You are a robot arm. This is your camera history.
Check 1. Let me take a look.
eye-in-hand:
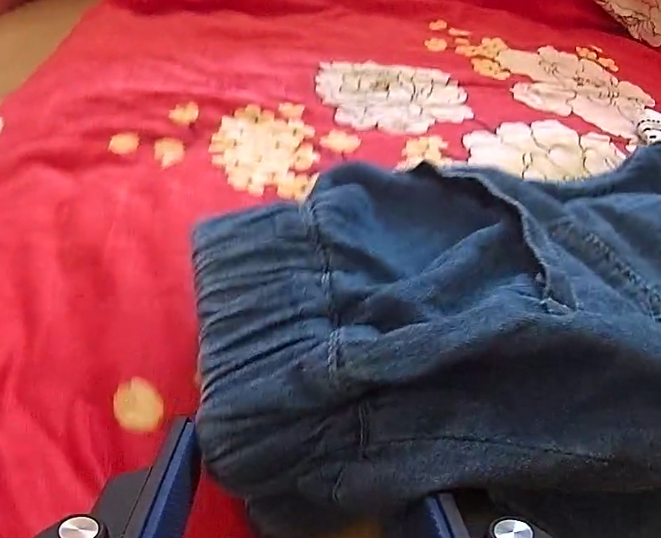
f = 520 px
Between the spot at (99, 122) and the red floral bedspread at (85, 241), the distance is 4.5 inches.
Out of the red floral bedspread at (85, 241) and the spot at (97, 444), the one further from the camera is the red floral bedspread at (85, 241).
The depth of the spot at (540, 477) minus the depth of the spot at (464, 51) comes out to -13.3 inches.
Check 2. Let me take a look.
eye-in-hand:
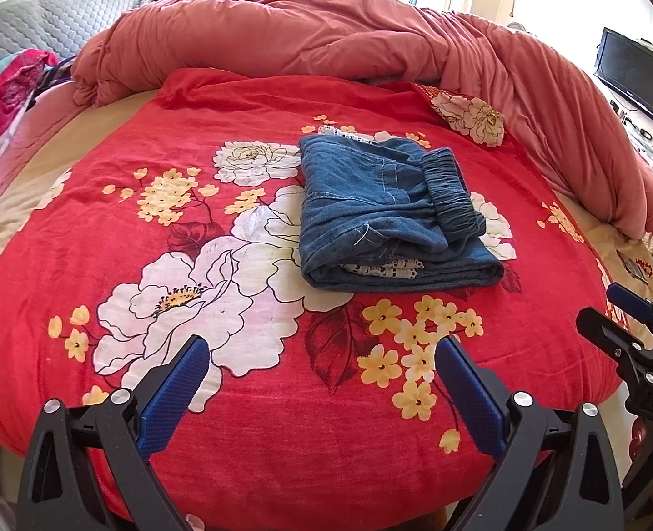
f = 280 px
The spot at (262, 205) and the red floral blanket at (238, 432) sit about 7.9 inches from each other.
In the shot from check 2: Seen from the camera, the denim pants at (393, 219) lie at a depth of 7.1 inches.
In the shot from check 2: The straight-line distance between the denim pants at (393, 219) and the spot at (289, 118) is 13.3 inches.
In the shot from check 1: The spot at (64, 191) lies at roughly 9.7 inches from the camera.
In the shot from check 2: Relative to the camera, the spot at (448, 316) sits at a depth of 7.8 inches.
